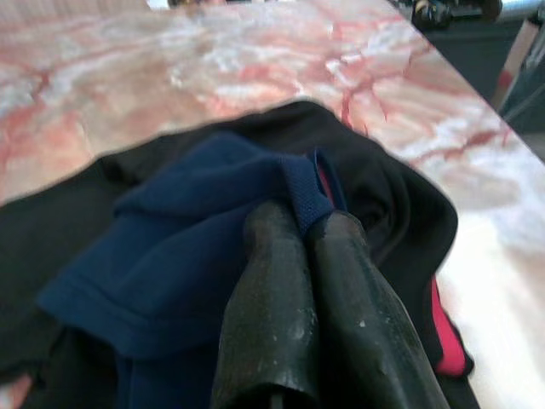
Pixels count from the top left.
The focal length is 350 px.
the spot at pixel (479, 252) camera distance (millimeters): 210
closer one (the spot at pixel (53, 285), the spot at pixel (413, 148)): spot at pixel (53, 285)
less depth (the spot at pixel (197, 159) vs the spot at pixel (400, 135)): spot at pixel (197, 159)
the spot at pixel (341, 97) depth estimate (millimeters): 359
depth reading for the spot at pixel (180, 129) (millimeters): 334
